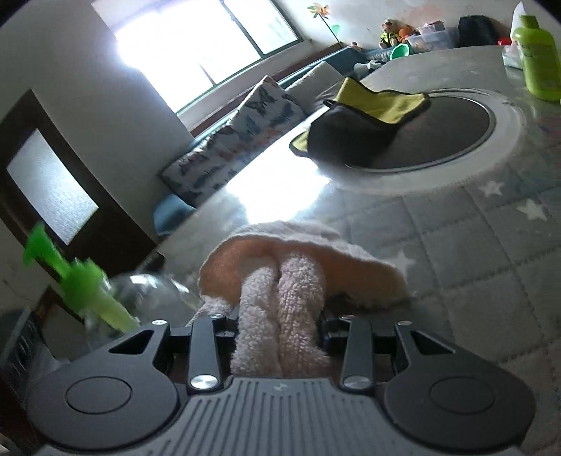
> I need to know which is nearer the camera, the surface at column 441, row 333 or the surface at column 471, row 241.
[A] the surface at column 471, row 241
[B] the surface at column 441, row 333
[B]
> I need to know which is nearer the camera, the surface at column 219, row 182 or the surface at column 329, row 337.
[A] the surface at column 329, row 337
[B] the surface at column 219, row 182
[A]
> I need to know which is nearer the camera, the surface at column 213, row 148 or the surface at column 286, row 332.
[A] the surface at column 213, row 148
[B] the surface at column 286, row 332
[B]
> How far does the camera sit from the surface at column 191, row 164?
[A] 280 cm
[B] 162 cm
[B]
> Distance from the surface at column 191, row 164 to the surface at column 213, row 148?
[A] 36 cm
[B] 18 cm
[B]
